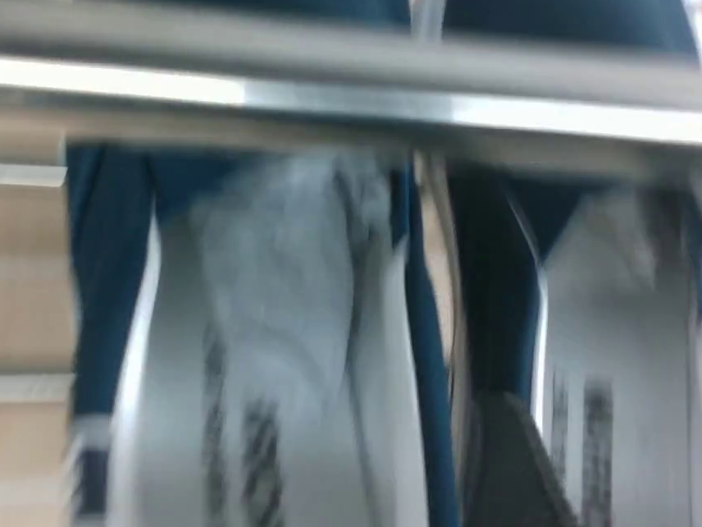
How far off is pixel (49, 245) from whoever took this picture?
27.2 centimeters.

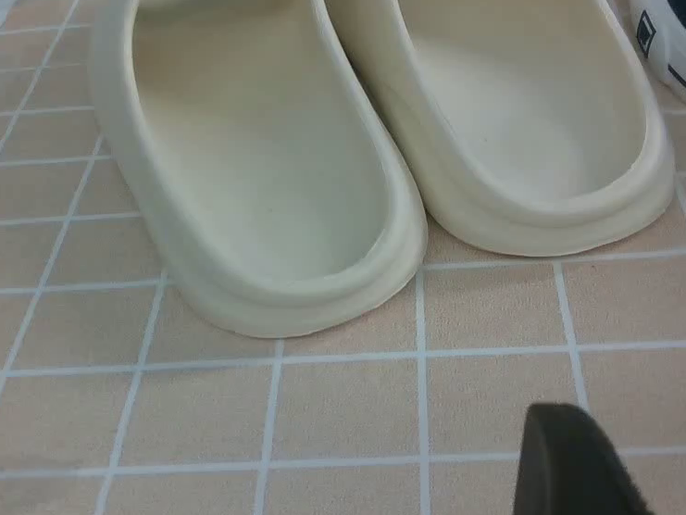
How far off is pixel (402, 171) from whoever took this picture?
30.1 centimeters.

